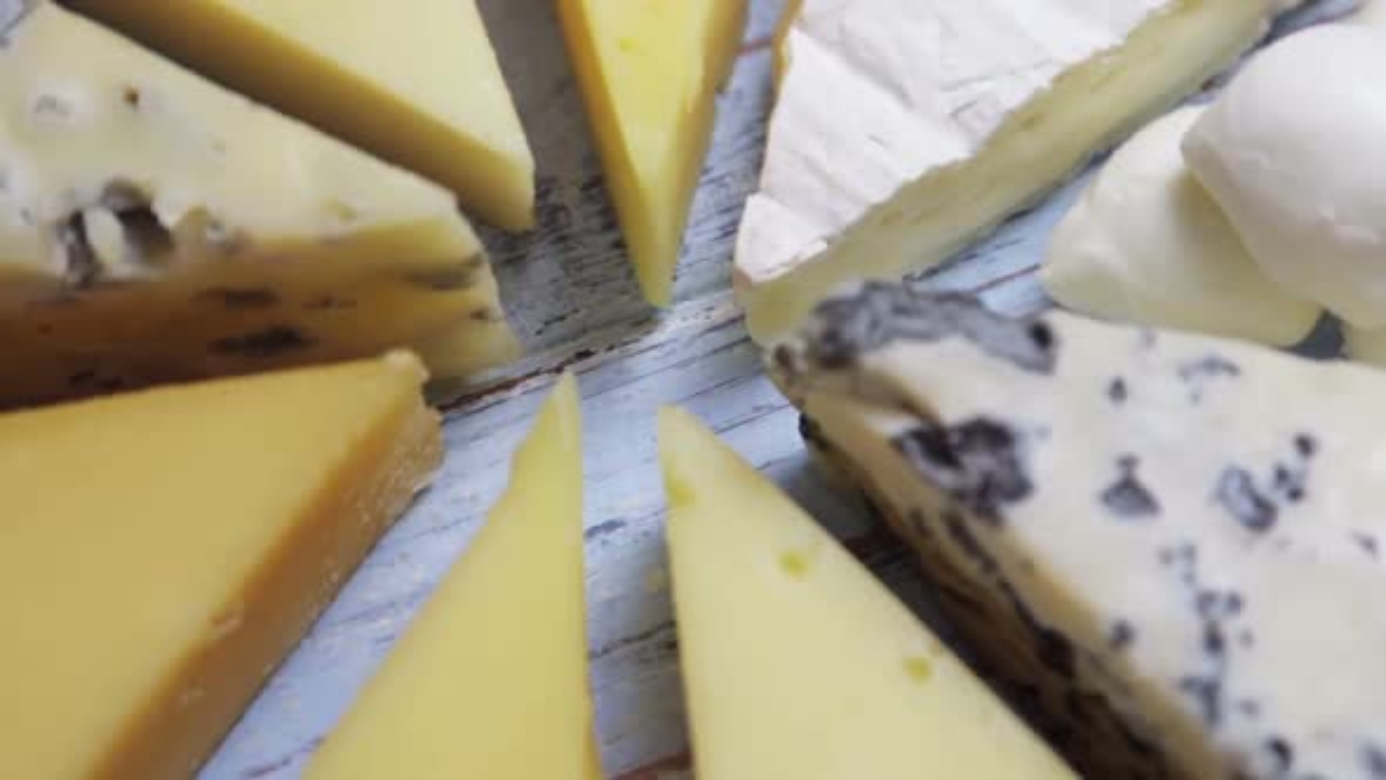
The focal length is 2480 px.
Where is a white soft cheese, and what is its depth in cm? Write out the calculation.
Pixel: (1166, 250)
Endpoints: (1084, 193), (1300, 339)
Size in pixels = √((1300 − 1084)² + (339 − 193)²) = 261 px
Actual size ≈ 2.7 cm
Depth = focal length × actual size ÷ size in pixels = 2480 × 2.7 ÷ 261 = 25.7 cm
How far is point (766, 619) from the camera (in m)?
0.24
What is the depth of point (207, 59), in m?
0.27
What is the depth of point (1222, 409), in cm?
23.2
